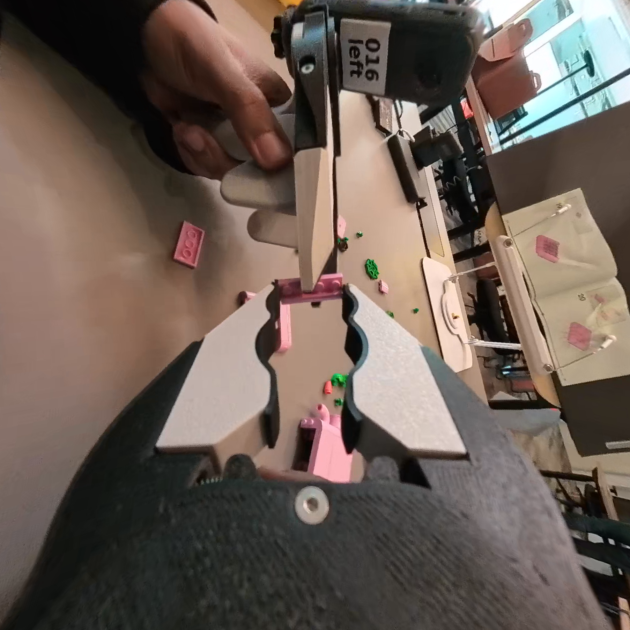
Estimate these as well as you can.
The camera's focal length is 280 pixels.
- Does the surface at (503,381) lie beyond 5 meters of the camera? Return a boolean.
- false
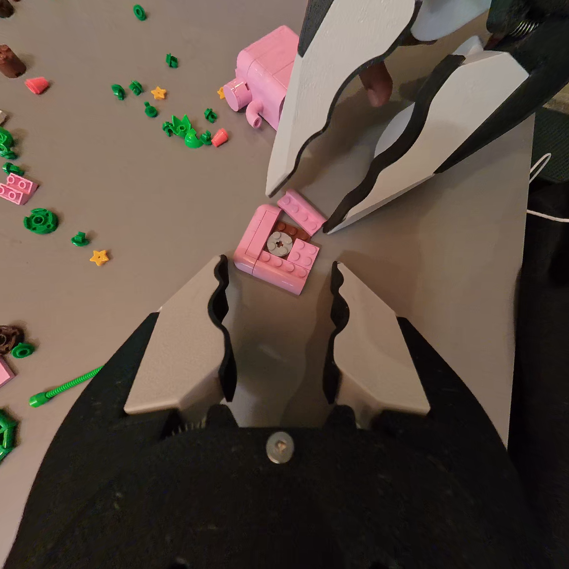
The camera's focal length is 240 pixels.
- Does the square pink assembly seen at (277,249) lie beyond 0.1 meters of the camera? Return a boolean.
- true
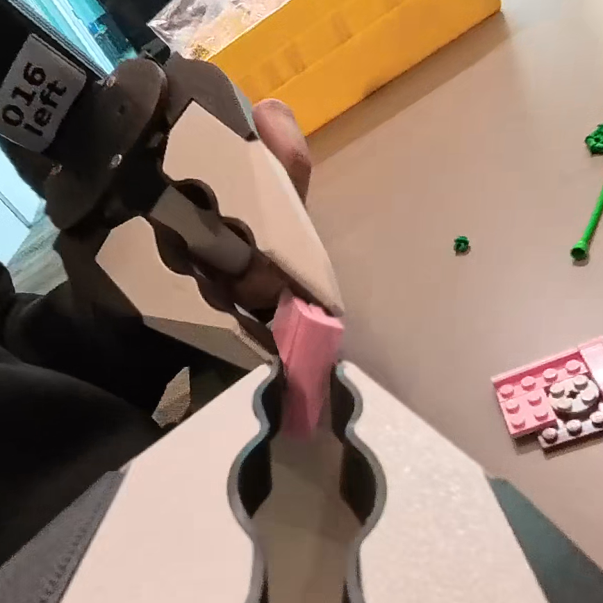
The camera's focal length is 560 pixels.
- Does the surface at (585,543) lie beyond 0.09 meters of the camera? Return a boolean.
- true
